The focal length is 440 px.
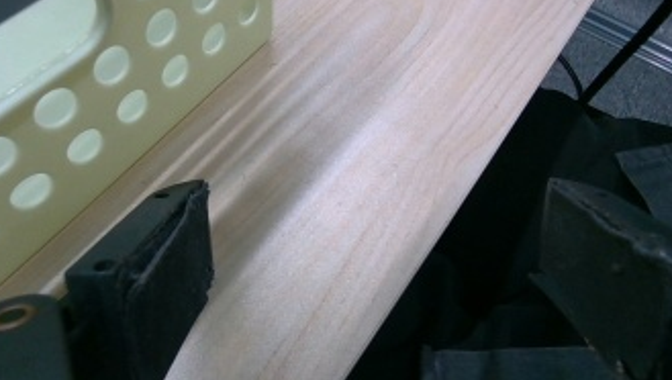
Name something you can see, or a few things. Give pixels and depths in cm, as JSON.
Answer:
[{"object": "pale yellow perforated basket", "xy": [113, 58], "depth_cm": 9.8}]

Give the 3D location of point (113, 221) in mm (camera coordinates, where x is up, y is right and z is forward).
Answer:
(-9, -60, 121)

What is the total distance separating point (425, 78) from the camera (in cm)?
15.3

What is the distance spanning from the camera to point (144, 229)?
73 millimetres

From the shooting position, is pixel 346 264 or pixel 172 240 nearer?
pixel 172 240

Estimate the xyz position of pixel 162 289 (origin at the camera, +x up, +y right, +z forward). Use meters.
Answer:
(-0.016, -0.028, 0.073)

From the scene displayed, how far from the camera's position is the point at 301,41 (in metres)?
0.156

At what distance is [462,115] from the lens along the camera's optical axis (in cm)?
14.7

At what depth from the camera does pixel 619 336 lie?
2.82 inches

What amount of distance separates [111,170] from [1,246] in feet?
0.100

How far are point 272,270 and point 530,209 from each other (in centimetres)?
19.9

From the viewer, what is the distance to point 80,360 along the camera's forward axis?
0.061 meters

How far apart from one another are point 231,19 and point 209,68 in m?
0.016

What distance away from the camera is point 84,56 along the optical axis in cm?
9.1

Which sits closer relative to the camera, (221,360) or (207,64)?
(221,360)

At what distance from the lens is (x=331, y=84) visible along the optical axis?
14.8cm

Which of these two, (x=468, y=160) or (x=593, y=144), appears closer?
(x=468, y=160)
